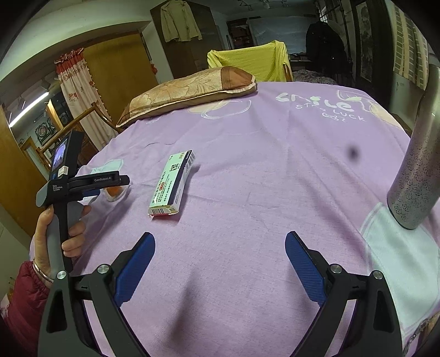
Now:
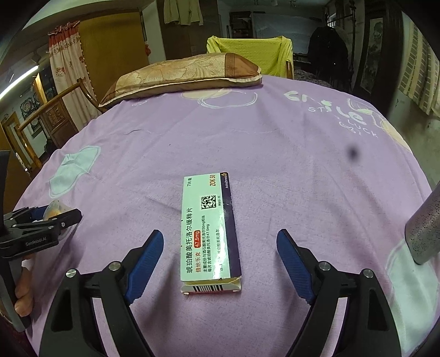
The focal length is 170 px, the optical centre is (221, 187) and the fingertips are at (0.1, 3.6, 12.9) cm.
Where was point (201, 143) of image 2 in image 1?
[202, 147]
